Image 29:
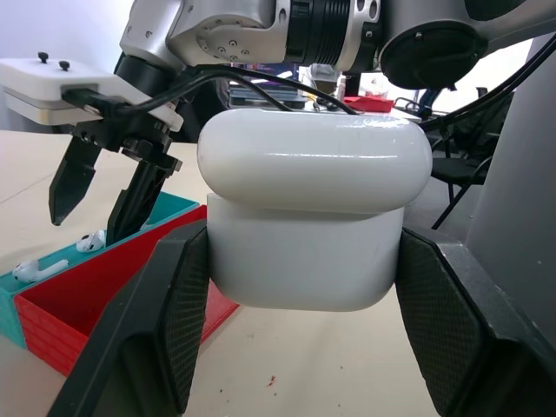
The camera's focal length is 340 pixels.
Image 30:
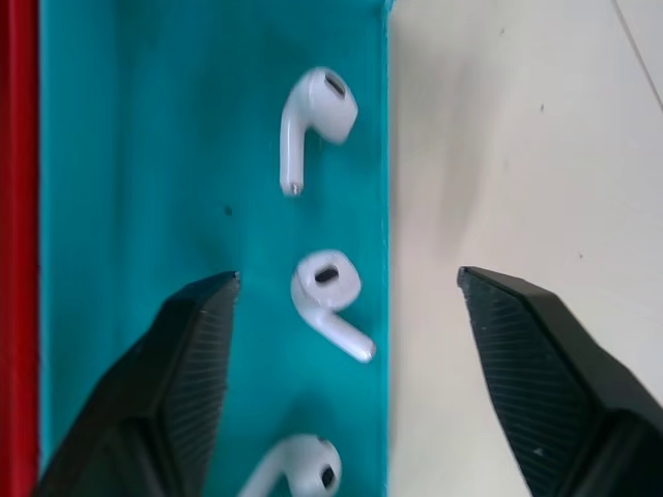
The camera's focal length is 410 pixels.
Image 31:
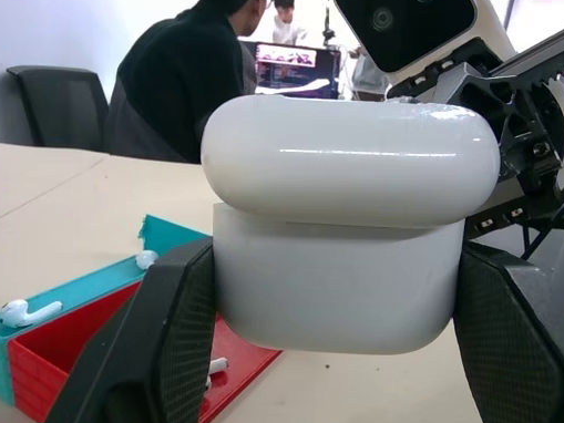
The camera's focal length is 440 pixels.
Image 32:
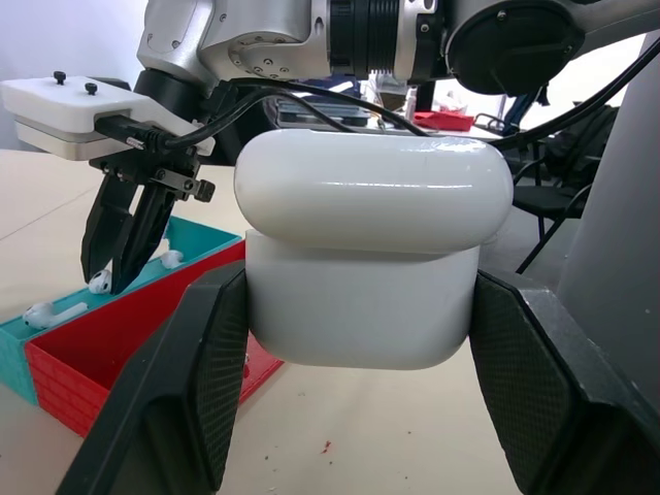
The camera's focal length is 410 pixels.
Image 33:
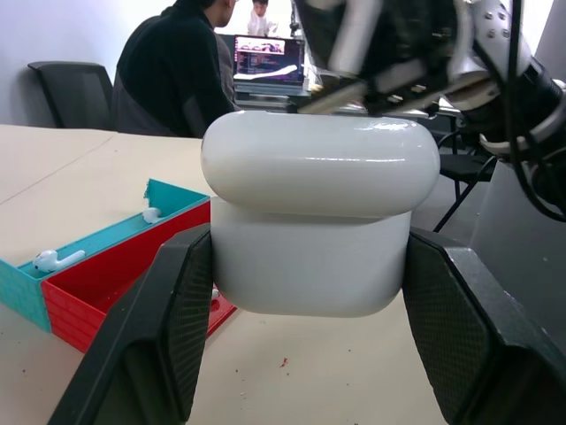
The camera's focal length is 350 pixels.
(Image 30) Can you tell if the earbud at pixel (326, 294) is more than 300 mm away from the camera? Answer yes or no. No
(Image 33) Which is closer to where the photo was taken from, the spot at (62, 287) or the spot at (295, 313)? The spot at (295, 313)
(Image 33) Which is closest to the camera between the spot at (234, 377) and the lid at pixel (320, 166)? The lid at pixel (320, 166)
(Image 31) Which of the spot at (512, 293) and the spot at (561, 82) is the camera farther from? The spot at (561, 82)
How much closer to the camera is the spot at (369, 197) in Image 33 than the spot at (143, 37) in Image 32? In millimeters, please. 167 mm
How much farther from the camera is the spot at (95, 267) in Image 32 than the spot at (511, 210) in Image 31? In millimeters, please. 103 mm
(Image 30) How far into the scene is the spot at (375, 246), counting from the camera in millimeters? 129 mm
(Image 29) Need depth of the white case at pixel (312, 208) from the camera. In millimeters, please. 78 mm
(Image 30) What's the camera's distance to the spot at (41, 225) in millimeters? 84 mm
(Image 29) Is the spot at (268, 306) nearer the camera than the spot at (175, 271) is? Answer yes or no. No
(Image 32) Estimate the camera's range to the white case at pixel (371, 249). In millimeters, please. 79 mm
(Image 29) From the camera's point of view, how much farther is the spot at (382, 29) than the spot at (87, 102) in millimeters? 56 mm
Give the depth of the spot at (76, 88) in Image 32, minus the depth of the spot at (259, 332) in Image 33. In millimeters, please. -44 mm
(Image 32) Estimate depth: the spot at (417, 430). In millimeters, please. 222 mm
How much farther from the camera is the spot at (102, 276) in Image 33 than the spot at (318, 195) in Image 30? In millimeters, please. 107 mm
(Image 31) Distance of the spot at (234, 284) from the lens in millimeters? 89 mm
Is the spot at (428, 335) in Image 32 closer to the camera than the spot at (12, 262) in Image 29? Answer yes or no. Yes
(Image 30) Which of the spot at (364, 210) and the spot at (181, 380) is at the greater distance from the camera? The spot at (364, 210)
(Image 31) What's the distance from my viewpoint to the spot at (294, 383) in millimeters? 257 mm
